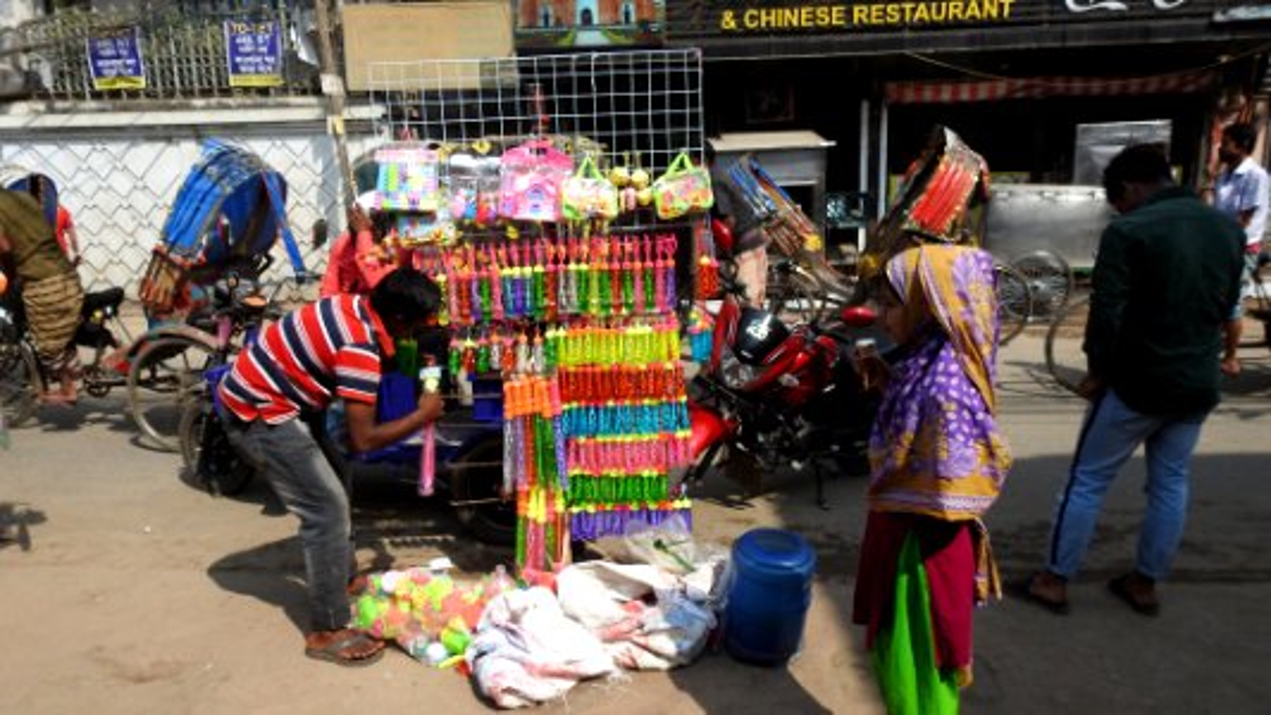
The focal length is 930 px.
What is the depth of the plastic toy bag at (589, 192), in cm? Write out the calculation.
Opposite edges: (588, 155), (588, 219)
True size ≈ 25.9 cm
Size in pixels = 219 − 155 = 64 px
Depth = focal length × true size ÷ size in pixels = 930 × 25.9 ÷ 64 = 376.4 cm
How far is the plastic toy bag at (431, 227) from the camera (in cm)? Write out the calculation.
Opposite edges: (396, 229), (456, 229)
True size ≈ 24.6 cm
Size in pixels = 456 − 396 = 60 px
Depth = focal length × true size ÷ size in pixels = 930 × 24.6 ÷ 60 = 381.3 cm
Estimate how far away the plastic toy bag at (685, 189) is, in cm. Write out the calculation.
Opposite edges: (682, 149), (682, 217)
True size ≈ 27.6 cm
Size in pixels = 217 − 149 = 68 px
Depth = focal length × true size ÷ size in pixels = 930 × 27.6 ÷ 68 = 377.5 cm
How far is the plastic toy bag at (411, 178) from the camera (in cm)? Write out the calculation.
Opposite edges: (408, 143), (407, 211)
True size ≈ 27.5 cm
Size in pixels = √((408 − 407)² + (211 − 143)²) = 68 px
Depth = focal length × true size ÷ size in pixels = 930 × 27.5 ÷ 68 = 376.1 cm
